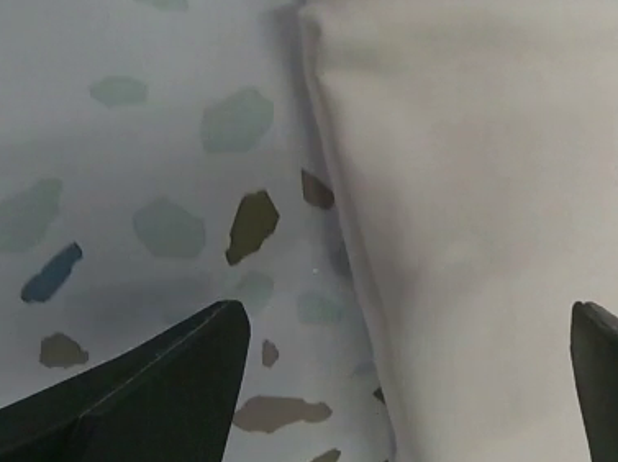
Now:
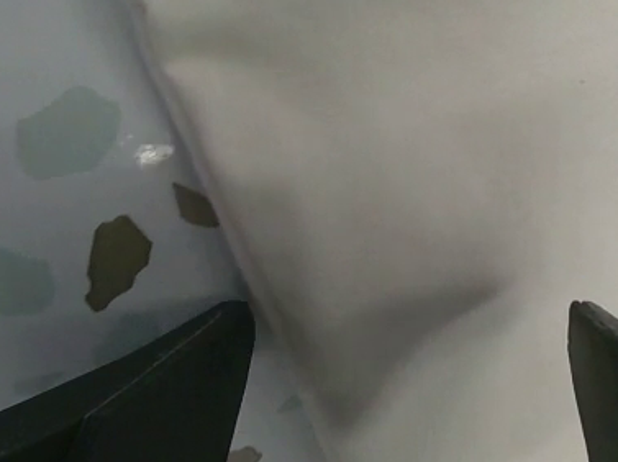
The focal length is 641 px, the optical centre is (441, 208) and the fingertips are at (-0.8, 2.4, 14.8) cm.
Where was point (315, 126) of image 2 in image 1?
[416, 135]
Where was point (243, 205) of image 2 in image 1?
[359, 189]
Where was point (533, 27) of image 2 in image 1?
[590, 76]
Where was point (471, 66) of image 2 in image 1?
[539, 102]
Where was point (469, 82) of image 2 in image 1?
[535, 115]
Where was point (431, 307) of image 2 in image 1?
[486, 296]
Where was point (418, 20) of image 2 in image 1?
[506, 61]
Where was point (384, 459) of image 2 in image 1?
[435, 421]
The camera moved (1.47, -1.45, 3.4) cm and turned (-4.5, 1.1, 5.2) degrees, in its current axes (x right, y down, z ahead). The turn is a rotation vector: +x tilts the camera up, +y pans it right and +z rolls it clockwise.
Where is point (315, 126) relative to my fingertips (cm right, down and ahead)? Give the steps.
Same point in image 1: (416, 135)
Lens distortion: small
Without the rotation = (416, 135) rotated by (4.5, -1.1, -5.2) degrees = (394, 87)
Parallax in x = 394 - 315 = 79 px
Pixels from centre = 394 - 441 = -47 px
Depth = (focal length * move right - pixels from centre * move ahead) / parallax = (641 * 1.47 - (-47) * 3.4) / 79 = (942.27 - (-159.8)) / 79 = 1102.07 / 79 = 14.0 cm
Right of the camera = (x - centre x) * depth / focal length = (315 - 441) * 14.0 / 641 = -2.8 cm
Down from the camera = (y - centre y) * depth / focal length = (126 - 208) * 14.0 / 641 = -1.8 cm
From the fingertips = (right, down, depth) - fingertips = (-2.8, -1.8, 14.0) - (-0.8, 2.4, 14.8) = (-2.0, -4.2, -0.8) cm
Between the fingers? no
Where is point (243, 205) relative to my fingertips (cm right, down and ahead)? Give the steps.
Same point in image 1: (359, 189)
Lens distortion: small
Without the rotation = (359, 189) rotated by (4.5, -1.1, -5.2) degrees = (342, 146)
Parallax in x = 342 - 243 = 99 px
Pixels from centre = 342 - 441 = -99 px
Depth = (focal length * move right - pixels from centre * move ahead) / parallax = (641 * 1.47 - (-99) * 3.4) / 99 = (942.27 - (-336.6)) / 99 = 1278.87 / 99 = 12.9 cm
Right of the camera = (x - centre x) * depth / focal length = (243 - 441) * 12.9 / 641 = -4.0 cm
Down from the camera = (y - centre y) * depth / focal length = (205 - 208) * 12.9 / 641 = -0.1 cm
From the fingertips = (right, down, depth) - fingertips = (-4.0, -0.1, 12.9) - (-0.8, 2.4, 14.8) = (-3.2, -2.5, -1.9) cm
Between the fingers? no
